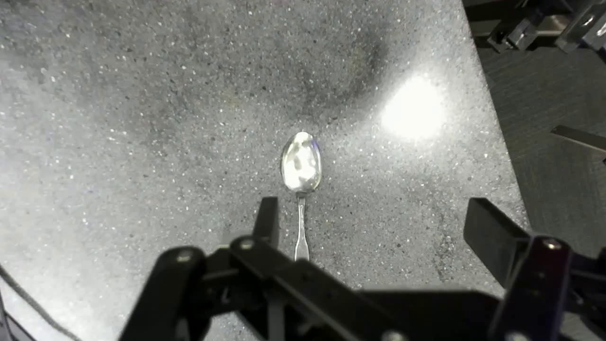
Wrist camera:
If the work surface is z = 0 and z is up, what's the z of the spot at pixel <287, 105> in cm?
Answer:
~0.0 cm
